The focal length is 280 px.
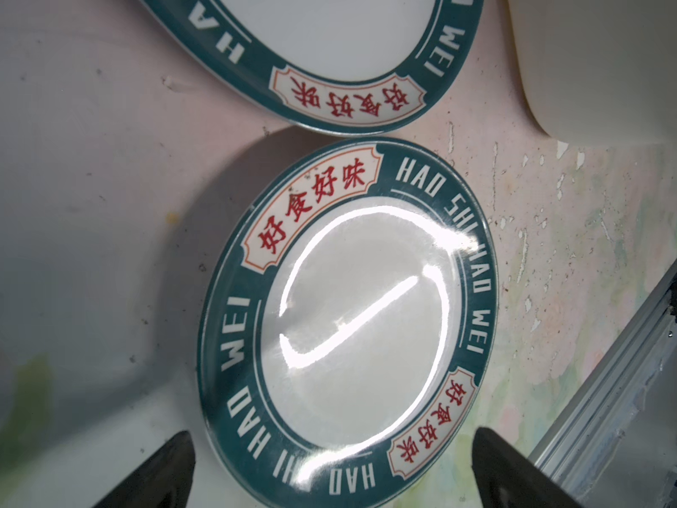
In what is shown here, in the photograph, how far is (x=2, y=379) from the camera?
0.087 meters

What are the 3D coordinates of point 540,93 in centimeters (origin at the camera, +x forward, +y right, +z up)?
(19.3, 12.9, 9.5)

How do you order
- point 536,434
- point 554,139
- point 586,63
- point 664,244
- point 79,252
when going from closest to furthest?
point 79,252 < point 586,63 < point 554,139 < point 536,434 < point 664,244

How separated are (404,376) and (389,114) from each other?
13.5cm

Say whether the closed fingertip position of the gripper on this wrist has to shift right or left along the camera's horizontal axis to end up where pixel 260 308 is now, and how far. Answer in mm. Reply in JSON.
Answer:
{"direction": "left", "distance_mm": 31}

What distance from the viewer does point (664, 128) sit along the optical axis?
161mm

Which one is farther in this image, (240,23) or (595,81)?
(595,81)

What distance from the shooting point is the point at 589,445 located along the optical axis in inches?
13.15

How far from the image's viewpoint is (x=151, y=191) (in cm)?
10.5

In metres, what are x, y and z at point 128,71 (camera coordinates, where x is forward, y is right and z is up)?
(0.101, -0.072, 0.058)

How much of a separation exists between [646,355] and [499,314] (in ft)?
1.218

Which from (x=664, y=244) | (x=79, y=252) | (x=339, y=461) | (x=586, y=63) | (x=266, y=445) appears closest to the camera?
(x=79, y=252)

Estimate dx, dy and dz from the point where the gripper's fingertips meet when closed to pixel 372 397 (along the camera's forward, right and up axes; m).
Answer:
(0.069, 0.022, -0.019)

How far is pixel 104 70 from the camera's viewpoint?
9.7 cm

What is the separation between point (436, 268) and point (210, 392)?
0.450 feet

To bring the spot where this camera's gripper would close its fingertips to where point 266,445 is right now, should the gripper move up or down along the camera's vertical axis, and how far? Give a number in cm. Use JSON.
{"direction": "down", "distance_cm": 2.4}

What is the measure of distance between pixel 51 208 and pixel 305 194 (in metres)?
0.086

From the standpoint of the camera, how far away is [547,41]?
178 millimetres

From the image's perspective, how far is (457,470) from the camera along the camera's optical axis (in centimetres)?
21.1

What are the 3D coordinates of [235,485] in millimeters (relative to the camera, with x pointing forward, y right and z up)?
(127, -49, -104)

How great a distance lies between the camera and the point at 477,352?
0.185 metres

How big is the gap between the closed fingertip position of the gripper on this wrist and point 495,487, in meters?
0.049

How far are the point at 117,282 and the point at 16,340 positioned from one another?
0.106 feet

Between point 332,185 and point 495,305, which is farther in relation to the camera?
point 495,305

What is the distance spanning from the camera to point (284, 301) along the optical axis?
129mm
